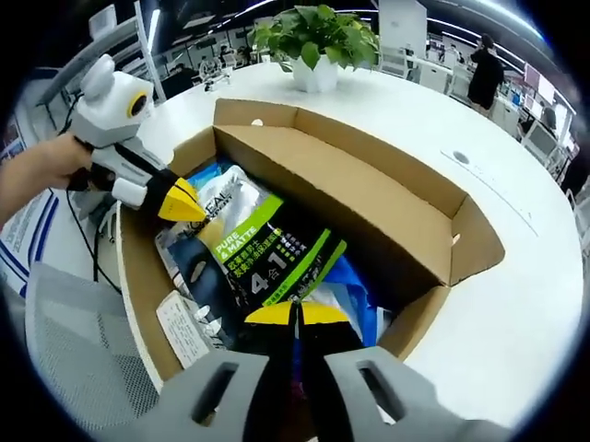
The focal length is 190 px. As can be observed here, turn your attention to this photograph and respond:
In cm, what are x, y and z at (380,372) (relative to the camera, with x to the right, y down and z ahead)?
(2.8, 5.1, 4.4)

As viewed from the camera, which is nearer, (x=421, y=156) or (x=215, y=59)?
(x=421, y=156)

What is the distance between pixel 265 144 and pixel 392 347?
200mm

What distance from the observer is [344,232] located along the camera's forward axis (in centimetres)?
12.8

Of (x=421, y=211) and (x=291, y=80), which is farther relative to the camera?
(x=291, y=80)

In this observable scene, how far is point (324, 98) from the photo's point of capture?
46.8cm

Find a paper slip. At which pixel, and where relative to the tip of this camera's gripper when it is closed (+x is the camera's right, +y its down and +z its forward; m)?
[184, 327], offset (-0.086, 0.019, -0.027)

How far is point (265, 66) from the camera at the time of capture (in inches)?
42.16

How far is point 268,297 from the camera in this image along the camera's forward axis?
0.128 meters

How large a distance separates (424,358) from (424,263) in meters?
0.119

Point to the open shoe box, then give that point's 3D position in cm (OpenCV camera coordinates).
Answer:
[369,198], at (5.5, -1.4, 13.8)

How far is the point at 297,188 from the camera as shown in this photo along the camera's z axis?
5.79 inches

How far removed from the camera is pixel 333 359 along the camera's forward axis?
0.052 meters

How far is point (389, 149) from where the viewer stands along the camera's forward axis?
0.219m

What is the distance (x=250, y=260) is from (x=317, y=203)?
0.221 feet

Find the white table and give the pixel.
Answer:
(516, 304)

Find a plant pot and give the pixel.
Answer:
(316,74)

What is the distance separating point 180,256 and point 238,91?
0.732 metres

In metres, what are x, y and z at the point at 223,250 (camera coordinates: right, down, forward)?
(-0.061, 0.028, 0.156)

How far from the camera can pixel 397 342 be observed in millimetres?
74

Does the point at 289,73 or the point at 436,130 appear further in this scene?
the point at 289,73
